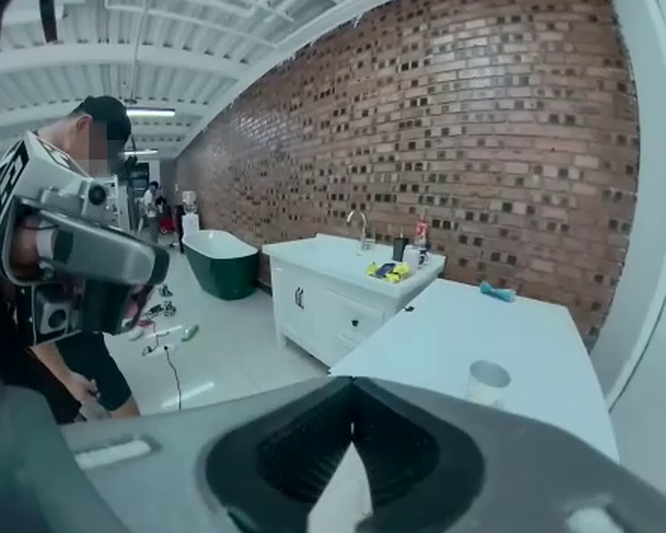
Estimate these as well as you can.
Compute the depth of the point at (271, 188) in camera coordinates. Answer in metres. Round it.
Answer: 2.3
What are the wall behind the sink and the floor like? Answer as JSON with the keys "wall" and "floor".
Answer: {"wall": "reddish-brown brick with scattered dark spots", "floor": "pale and shiny"}
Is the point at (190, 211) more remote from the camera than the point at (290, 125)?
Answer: yes
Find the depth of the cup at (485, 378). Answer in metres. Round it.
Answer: 0.3
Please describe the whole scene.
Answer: A gripper points toward a white tabletop with a cup on it, next to a white cabinet with a sink along a brick wall. A person in a dark cap stands on the left beside some equipment, and a dark green bathtub sits farther back. Cables and small items lie on the pale, shiny floor, with other people in the background.
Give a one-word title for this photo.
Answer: Workshop
